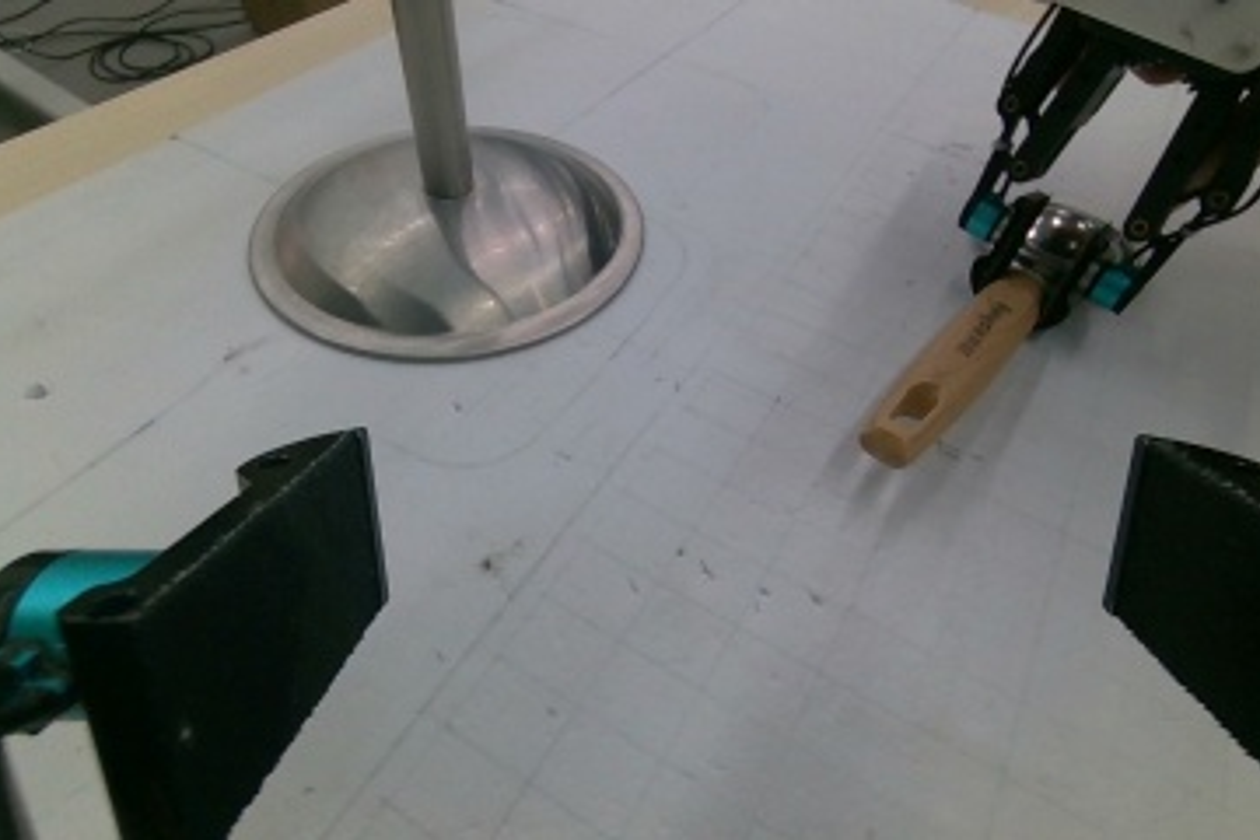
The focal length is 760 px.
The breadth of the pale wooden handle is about 0.9 inches.
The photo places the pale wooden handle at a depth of 9.5 inches.
